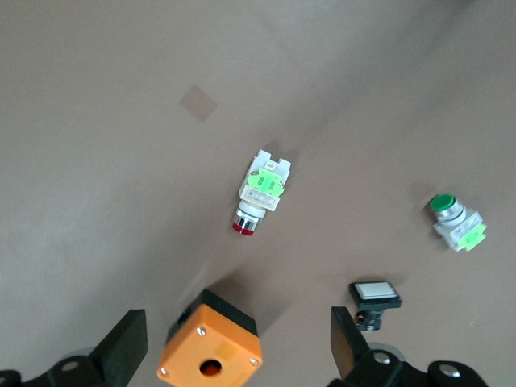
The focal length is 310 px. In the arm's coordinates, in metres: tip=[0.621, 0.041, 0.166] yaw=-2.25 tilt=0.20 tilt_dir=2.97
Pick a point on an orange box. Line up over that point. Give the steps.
Orange box: pixel (211, 347)
Spot straight below the gripper: (234, 220)
Error right in the image ~ -0.027 m
Error up in the image ~ -0.109 m
Image right, in the arm's axes = (cos(yaw), sin(yaw)) = (cos(-2.25), sin(-2.25)) = (-0.628, -0.778)
Image up, in the arm's axes = (-sin(yaw), cos(yaw)) = (0.778, -0.628)
Move = error right * image right + error up * image up = -0.027 * (-0.628, -0.778) + (-0.109) * (0.778, -0.628) = (-0.068, 0.089) m
Goal = tip + move = (0.621, 0.041) + (-0.068, 0.089) = (0.553, 0.130) m
Distance to move = sqrt((-0.068)**2 + 0.089**2) = 0.112 m
Lined up before moving (within 0.02 m)? 0.112 >= 0.02, so no
